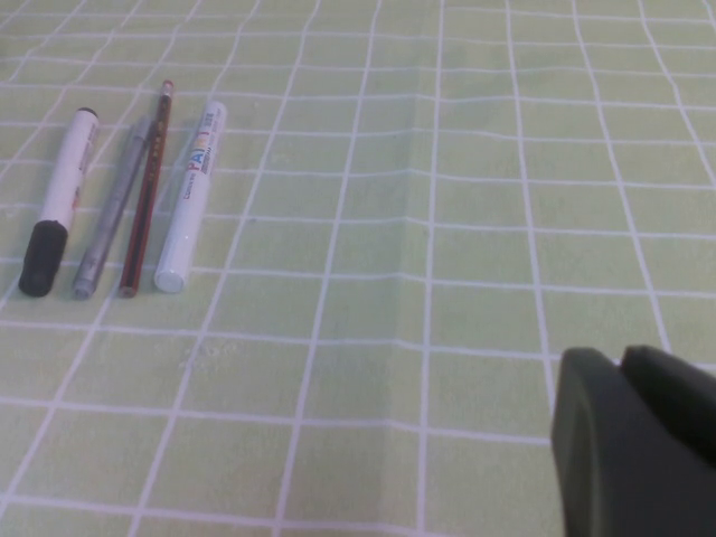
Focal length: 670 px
Prompt: How far away from the viewer does the worktop at (448, 280) sit?
Response: 0.306 meters

Prompt: What is the depth value of the point at (489, 267)?
Response: 0.311 meters

Prompt: Of the two, the point at (506, 337) and the point at (463, 177), which is closest to the camera?
Response: The point at (506, 337)

